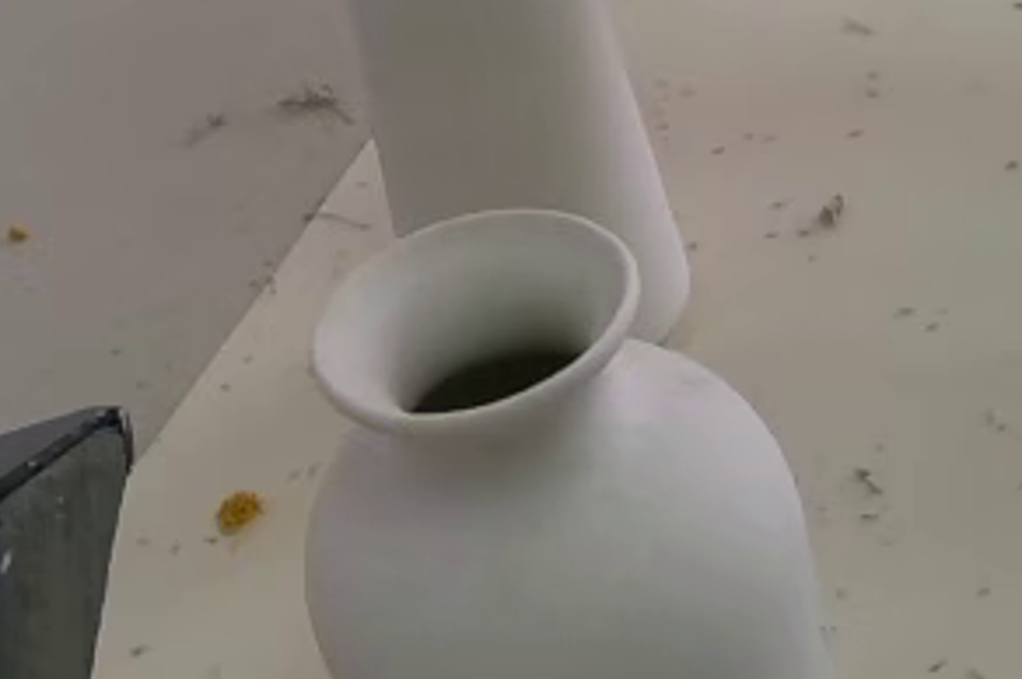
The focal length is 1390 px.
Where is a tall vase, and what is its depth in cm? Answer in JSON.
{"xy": [498, 36], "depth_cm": 32.9}
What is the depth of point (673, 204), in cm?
44.4
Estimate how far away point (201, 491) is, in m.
0.39
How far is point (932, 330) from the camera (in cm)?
36.5
